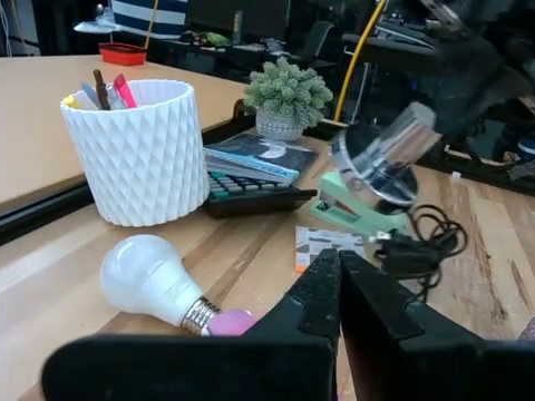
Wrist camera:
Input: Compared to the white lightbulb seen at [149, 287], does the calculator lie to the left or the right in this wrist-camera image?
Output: right
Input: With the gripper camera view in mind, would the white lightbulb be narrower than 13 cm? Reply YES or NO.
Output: YES
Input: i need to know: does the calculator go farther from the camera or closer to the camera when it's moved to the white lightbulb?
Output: closer
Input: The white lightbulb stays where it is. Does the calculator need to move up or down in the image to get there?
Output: down
